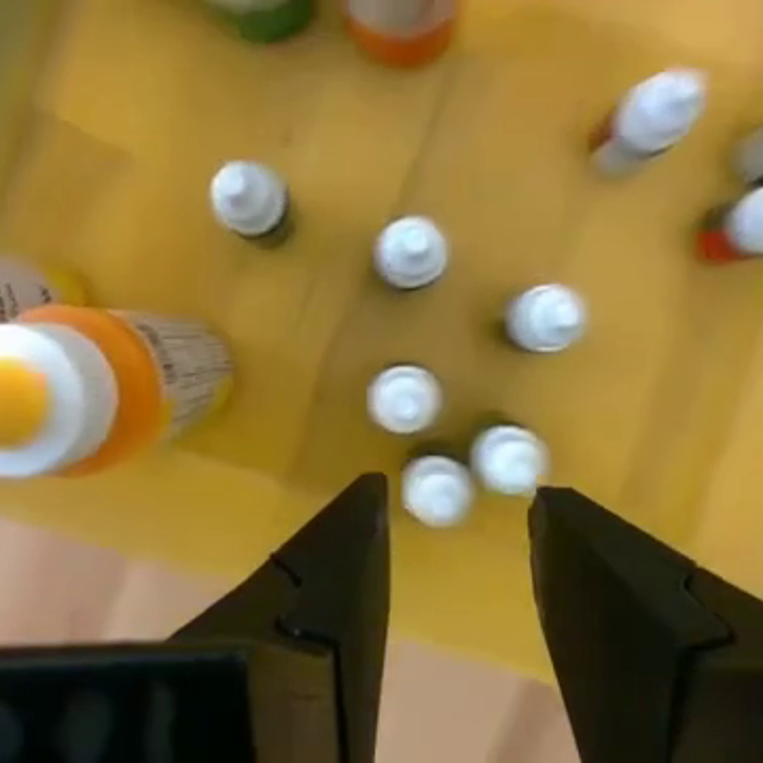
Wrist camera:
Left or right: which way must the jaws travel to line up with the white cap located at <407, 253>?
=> Left.
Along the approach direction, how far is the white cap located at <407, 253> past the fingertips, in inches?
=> Roughly 2.7 in ahead of the tips.
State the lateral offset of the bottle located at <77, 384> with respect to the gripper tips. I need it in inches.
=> Should be 2.6 in left.
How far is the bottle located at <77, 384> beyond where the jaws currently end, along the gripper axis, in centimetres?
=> Roughly 1.3 cm ahead of the tips.
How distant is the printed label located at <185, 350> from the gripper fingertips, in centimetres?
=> Looks like 8.9 cm.
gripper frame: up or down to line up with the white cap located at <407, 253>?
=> You'd move up.
